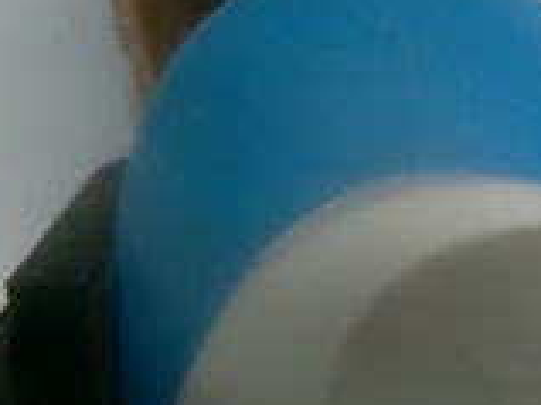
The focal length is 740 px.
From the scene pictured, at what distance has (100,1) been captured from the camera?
0.33 m

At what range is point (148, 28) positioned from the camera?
0.570ft

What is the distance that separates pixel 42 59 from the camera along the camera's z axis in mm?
333

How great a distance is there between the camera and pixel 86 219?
9.2 cm

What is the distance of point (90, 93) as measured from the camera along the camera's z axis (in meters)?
0.33

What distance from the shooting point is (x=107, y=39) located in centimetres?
32.9

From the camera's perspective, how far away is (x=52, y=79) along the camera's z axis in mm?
334

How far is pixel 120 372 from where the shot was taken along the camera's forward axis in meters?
0.08

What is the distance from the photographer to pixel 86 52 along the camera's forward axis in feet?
1.08
